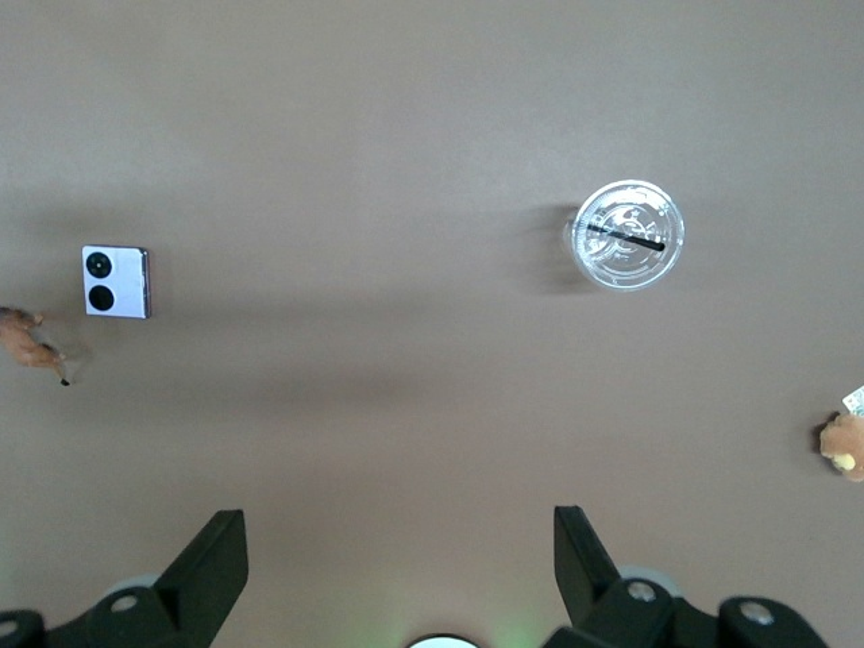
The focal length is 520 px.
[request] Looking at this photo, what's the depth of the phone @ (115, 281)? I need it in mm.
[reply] 621 mm
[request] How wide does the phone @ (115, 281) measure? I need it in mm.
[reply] 78 mm
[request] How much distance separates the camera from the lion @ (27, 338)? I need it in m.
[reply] 0.639 m
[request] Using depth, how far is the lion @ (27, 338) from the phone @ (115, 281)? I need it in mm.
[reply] 140 mm
